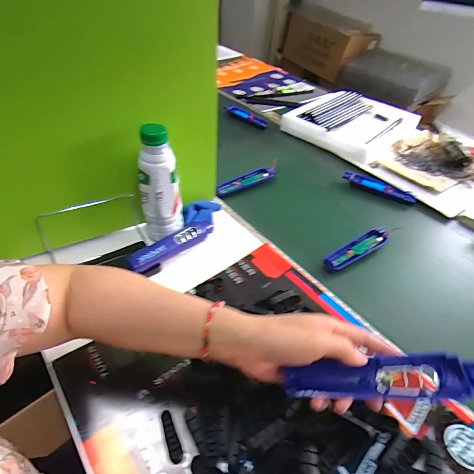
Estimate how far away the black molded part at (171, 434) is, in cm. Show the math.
Edge pixels: (165, 410), (178, 464)
Real size ≈ 5.9 cm
Size in pixels = √((178 − 165)² + (464 − 410)²) = 56 px
Focal length ≈ 310 px
Depth = focal length × real size ÷ size in pixels = 310 × 5.9 ÷ 56 = 32.7 cm
